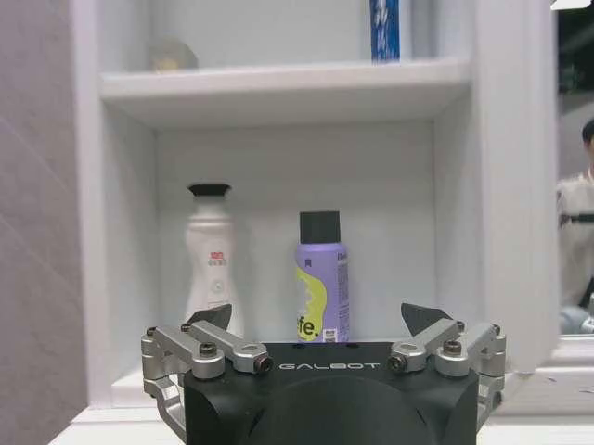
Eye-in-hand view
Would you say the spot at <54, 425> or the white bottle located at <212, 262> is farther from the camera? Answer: the spot at <54, 425>
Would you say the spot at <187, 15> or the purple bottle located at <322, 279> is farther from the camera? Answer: the spot at <187, 15>
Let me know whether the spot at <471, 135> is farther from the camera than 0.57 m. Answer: no
